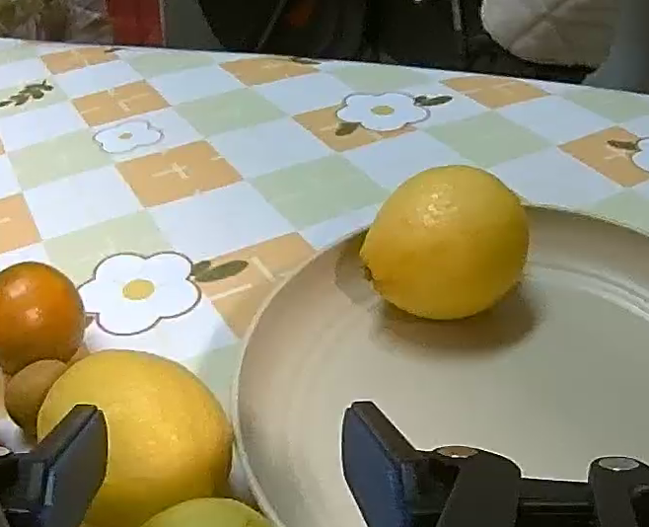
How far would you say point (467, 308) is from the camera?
0.264 meters

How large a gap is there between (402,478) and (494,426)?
14.9cm

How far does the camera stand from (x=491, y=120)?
1.404 feet

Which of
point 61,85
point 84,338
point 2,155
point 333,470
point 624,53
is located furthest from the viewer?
point 624,53

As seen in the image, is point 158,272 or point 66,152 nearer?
point 158,272

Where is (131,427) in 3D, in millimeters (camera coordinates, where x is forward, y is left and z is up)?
(192, 51, -45)

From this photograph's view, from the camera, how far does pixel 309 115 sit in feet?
1.440

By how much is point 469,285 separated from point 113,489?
0.139 metres

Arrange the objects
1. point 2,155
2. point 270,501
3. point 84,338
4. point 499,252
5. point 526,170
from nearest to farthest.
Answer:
1. point 270,501
2. point 499,252
3. point 84,338
4. point 526,170
5. point 2,155

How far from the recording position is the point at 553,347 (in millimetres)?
269

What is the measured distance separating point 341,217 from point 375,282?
86 millimetres

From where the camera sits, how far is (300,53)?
4.435ft

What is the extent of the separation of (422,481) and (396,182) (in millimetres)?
282

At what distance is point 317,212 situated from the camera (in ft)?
1.168

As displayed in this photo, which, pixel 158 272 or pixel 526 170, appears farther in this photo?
pixel 526 170

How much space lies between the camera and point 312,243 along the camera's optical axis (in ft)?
1.103

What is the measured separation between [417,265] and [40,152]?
265mm

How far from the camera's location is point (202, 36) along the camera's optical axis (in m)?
1.546

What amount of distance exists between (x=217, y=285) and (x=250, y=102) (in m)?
0.180

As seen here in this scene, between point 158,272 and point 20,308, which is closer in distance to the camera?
point 20,308

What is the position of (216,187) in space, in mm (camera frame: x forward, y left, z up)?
(377, 56, 39)

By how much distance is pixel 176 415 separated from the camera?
0.196m

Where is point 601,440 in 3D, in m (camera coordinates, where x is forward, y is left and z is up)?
(0.233, -0.095, -0.059)
